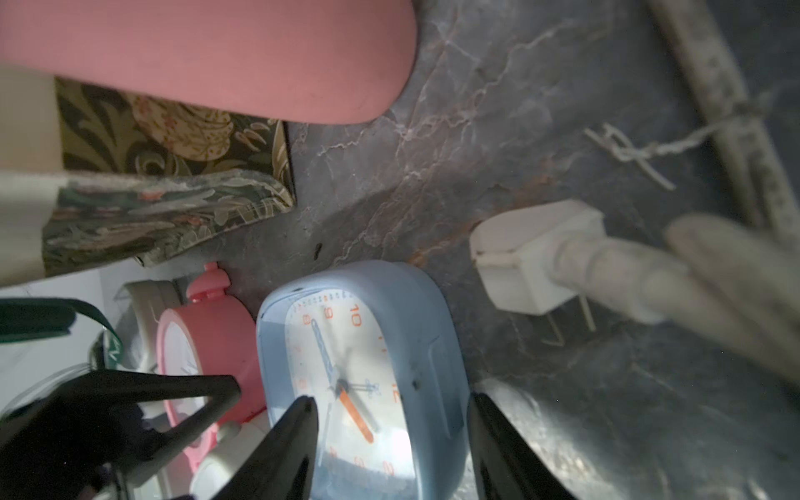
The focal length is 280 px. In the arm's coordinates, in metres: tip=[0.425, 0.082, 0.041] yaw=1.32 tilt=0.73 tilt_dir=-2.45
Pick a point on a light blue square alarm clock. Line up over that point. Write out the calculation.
Light blue square alarm clock: pixel (359, 342)
Spot straight below the gripper: (399, 403)
Gap right in the image ≈ -0.019 m
Gap up in the image ≈ 0.016 m
Image right, in the arm's axes = (cos(yaw), sin(yaw)) = (cos(1.32), sin(1.32)) = (0.248, 0.969)
Image up, in the arm's axes = (-sin(yaw), cos(yaw)) = (-0.969, 0.248)
Move = gap right × image right + gap up × image up = -0.019 × (0.248, 0.969) + 0.016 × (-0.969, 0.248) = (-0.020, -0.014) m
Goal = tip + move = (0.425, 0.082) + (-0.020, -0.014) = (0.405, 0.068) m
Length of the move = √((-0.020)² + (-0.014)²) = 0.024 m
Lined up before moving (within 0.02 m)? 0.024 ≥ 0.02, so no
